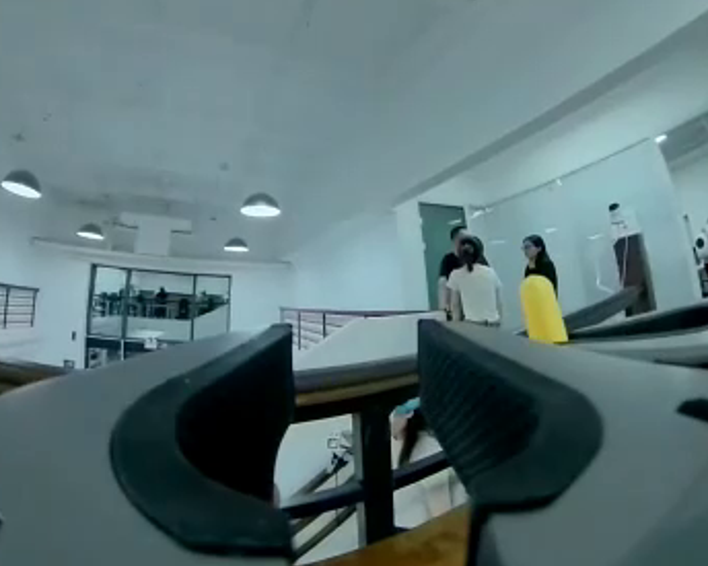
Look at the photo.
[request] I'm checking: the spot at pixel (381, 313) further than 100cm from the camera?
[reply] yes
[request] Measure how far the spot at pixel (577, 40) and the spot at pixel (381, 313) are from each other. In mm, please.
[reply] 3008
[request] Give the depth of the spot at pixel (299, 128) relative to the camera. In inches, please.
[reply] 124.7
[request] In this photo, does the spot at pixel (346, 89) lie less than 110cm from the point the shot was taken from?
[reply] no
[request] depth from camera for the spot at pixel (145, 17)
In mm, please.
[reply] 1548
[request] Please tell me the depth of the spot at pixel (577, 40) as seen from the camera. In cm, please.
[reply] 110.2
